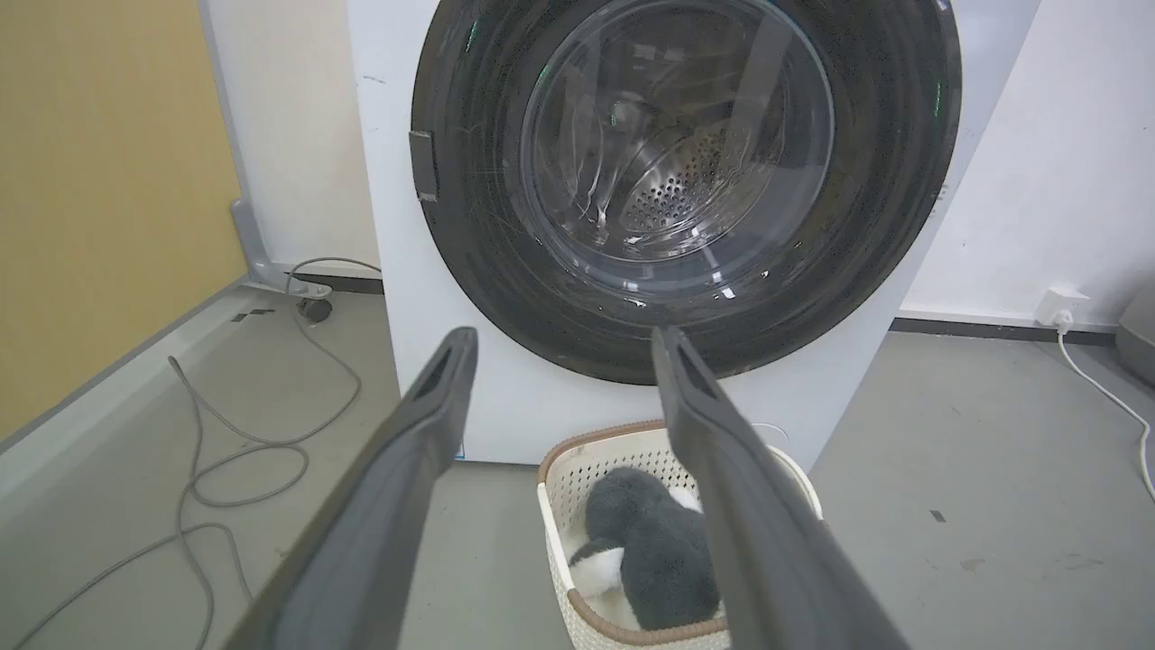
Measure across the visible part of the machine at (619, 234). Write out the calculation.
Real size ≈ 59.6 cm
Edges: (377, 234), (933, 234)
Size in the image = 933 - 377 = 556 px
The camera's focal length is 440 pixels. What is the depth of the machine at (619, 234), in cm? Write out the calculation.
Depth = focal length * real size / size in the image = 440 * 59.6 / 556 = 47.2 cm
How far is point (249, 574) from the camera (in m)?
0.529
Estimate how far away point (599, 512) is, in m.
0.543
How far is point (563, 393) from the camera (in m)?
0.583
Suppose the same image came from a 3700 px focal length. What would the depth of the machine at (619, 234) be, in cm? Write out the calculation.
Depth = focal length * real size / size in the image = 3700 * 59.6 / 556 = 396.6 cm
